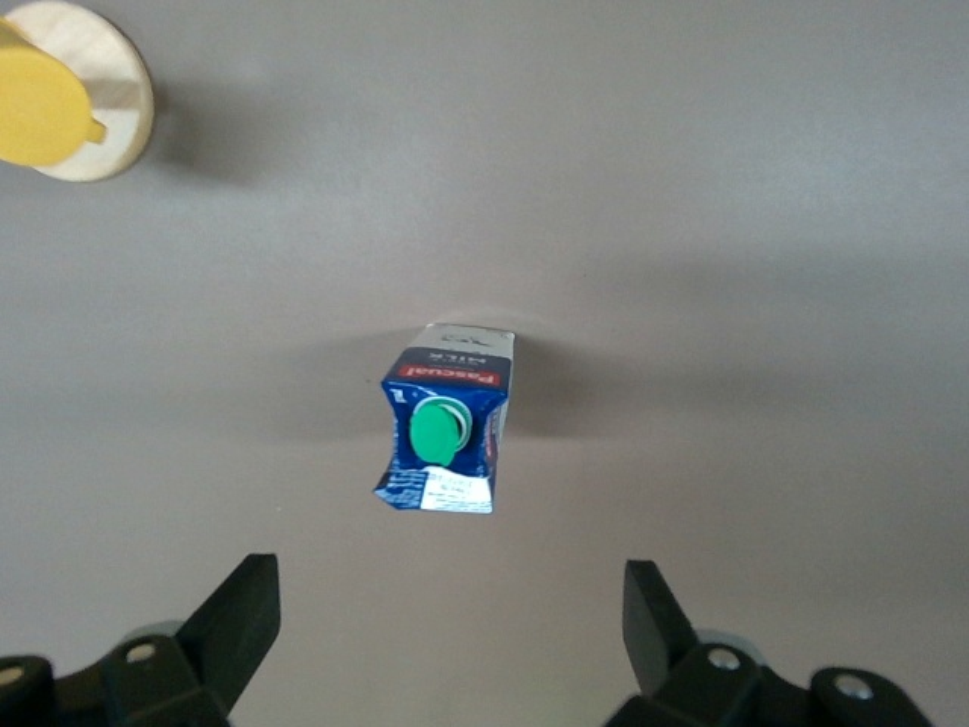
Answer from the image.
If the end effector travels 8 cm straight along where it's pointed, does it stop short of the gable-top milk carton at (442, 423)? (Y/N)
Y
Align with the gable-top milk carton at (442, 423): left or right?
left
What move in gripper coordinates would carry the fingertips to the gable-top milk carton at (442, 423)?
1.4 cm left, 2.1 cm up, 14.7 cm forward
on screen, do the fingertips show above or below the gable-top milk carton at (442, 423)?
below
